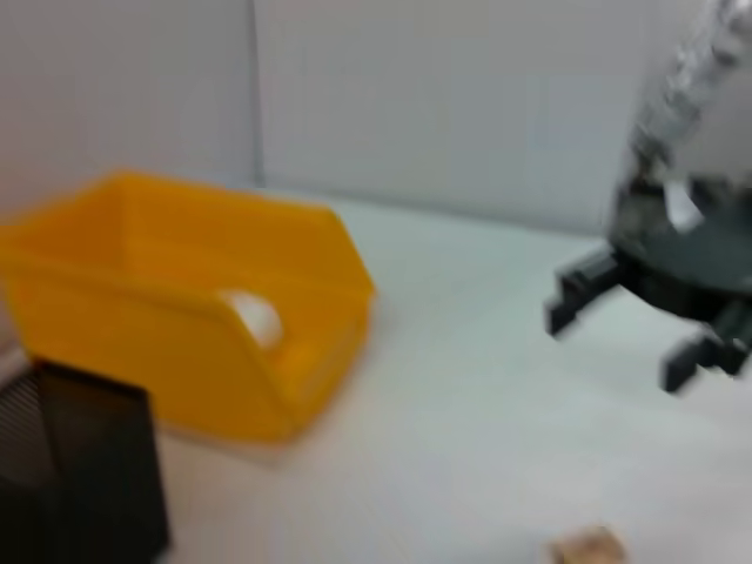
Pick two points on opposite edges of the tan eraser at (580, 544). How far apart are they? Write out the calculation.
True size ≈ 4.1 cm
Edge pixels: (546, 544), (623, 544)
Size in the image = 623 − 546 = 77 px
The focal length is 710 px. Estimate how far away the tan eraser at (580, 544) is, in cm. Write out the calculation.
Distance = focal length × true size ÷ size in the image = 710 × 4.1 ÷ 77 = 37.8 cm
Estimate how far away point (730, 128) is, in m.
2.304
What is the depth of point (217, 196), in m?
0.514
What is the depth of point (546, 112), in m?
0.709
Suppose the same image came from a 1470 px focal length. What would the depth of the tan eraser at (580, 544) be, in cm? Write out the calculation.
Distance = focal length × true size ÷ size in the image = 1470 × 4.1 ÷ 77 = 78.3 cm
